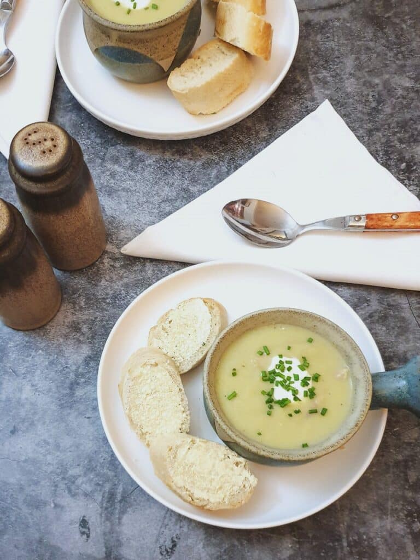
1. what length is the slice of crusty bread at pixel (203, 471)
About 77 mm.
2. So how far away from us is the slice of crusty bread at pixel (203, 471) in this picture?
About 653 mm.
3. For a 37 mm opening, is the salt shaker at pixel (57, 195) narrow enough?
No.
